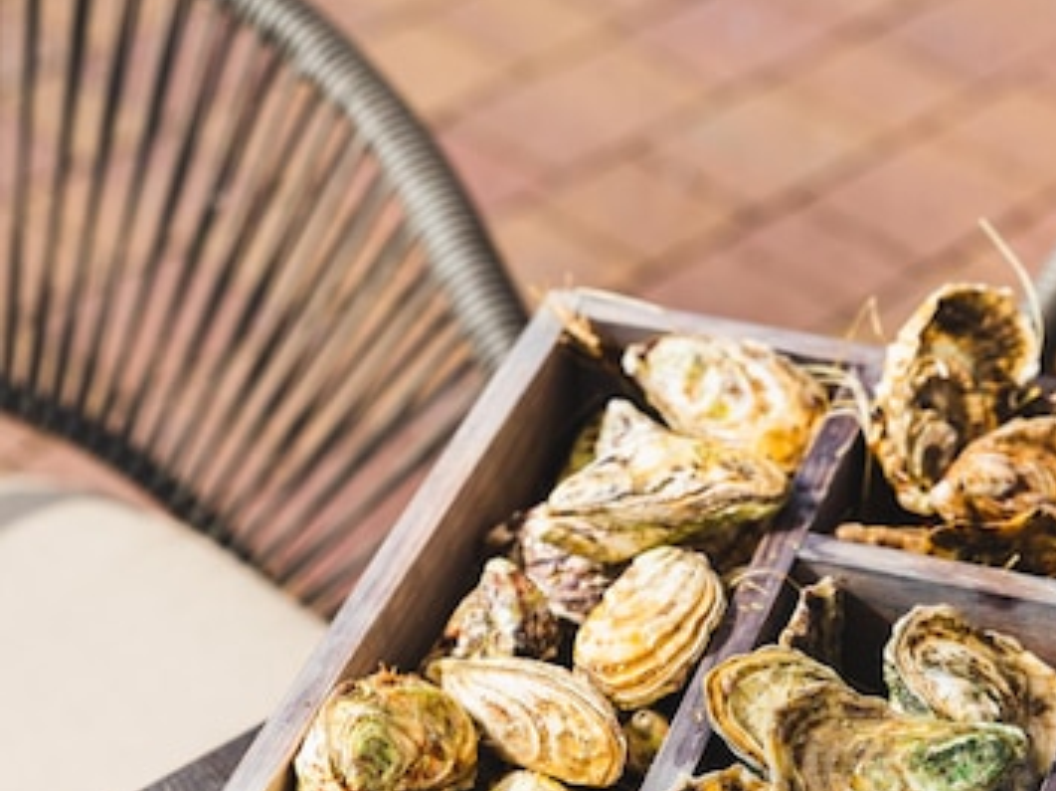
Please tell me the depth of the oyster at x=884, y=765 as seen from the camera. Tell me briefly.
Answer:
Estimated at 1.30 m.
